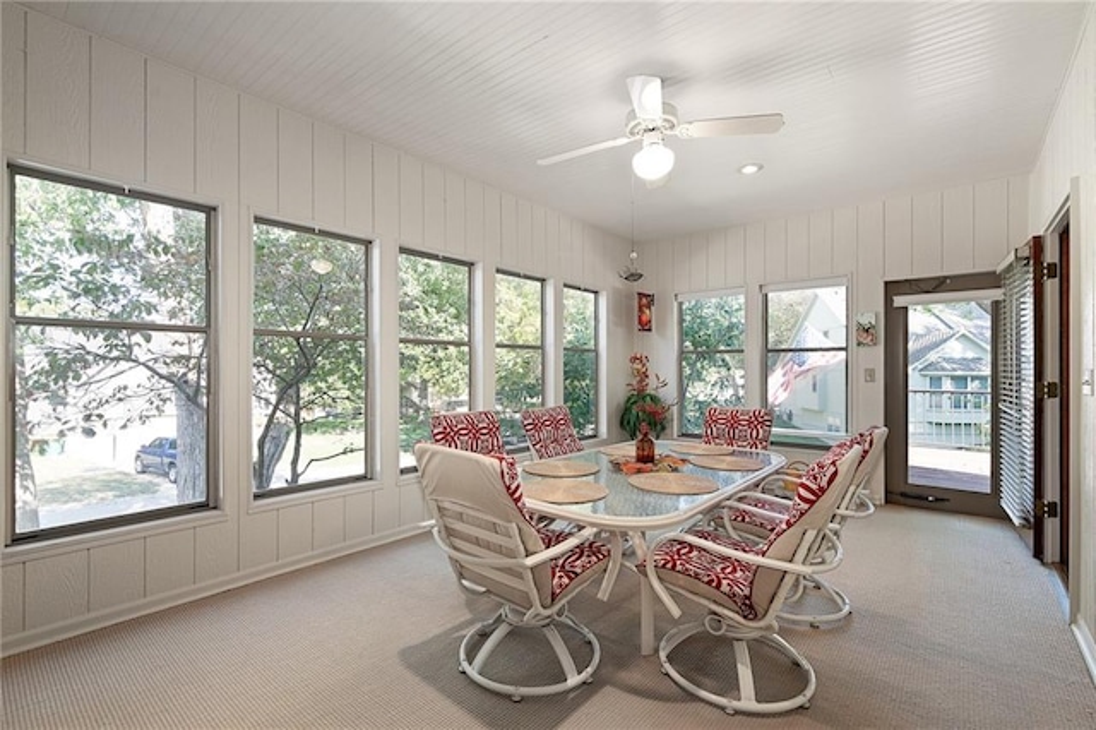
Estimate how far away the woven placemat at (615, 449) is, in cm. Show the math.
Edges: (599, 450), (635, 449)
Real span ≈ 23.5 cm
Apparent span = √((635 - 599)² + (450 - 449)²) = 36 px
Focal length ≈ 530 px
Distance from the camera = focal length × real span / apparent span = 530 × 23.5 / 36 = 346.0 cm
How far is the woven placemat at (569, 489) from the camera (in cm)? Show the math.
Edges: (522, 491), (607, 491)
Real span ≈ 37.6 cm
Apparent span = 607 - 522 = 85 px
Distance from the camera = focal length × real span / apparent span = 530 × 37.6 / 85 = 234.4 cm
